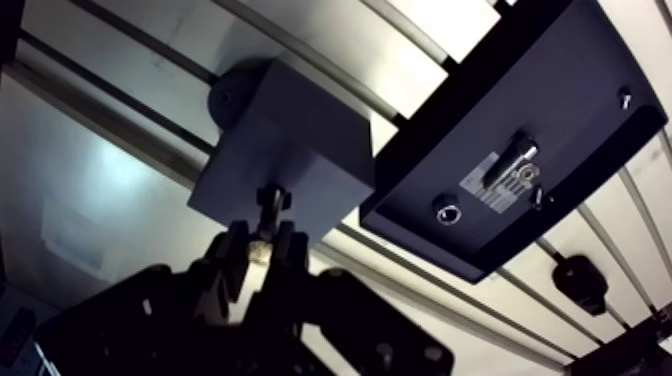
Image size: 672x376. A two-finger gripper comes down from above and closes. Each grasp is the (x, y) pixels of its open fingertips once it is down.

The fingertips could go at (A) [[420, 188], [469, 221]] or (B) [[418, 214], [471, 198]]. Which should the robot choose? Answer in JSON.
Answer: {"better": "A", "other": "blocked"}

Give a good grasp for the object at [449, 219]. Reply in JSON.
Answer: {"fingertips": [[423, 187], [464, 224]]}

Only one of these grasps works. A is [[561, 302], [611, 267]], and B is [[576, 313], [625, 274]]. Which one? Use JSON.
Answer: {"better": "A", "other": "slips"}

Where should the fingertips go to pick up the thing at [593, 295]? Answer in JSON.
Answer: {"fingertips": [[552, 304], [613, 261]]}

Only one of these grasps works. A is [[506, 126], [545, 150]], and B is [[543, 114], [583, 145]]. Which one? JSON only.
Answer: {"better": "A", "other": "misses"}

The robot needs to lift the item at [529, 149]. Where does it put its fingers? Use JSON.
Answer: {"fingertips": [[491, 151], [520, 171]]}

